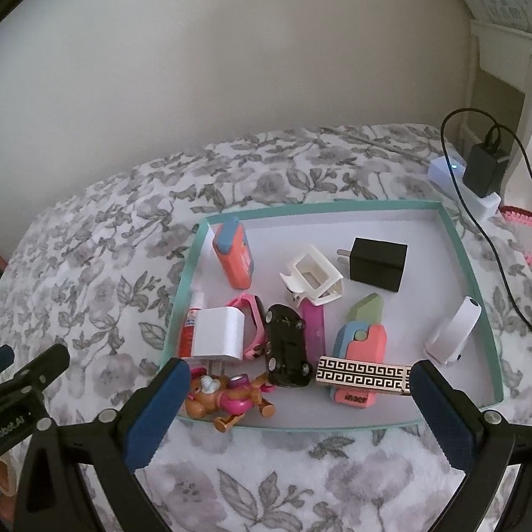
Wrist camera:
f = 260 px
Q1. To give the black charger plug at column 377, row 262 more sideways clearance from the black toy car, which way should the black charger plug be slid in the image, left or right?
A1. right

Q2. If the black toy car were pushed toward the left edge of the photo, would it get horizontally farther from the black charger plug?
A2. yes

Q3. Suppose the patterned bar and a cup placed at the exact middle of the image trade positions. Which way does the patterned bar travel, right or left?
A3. left

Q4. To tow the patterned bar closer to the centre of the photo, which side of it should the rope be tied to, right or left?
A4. left

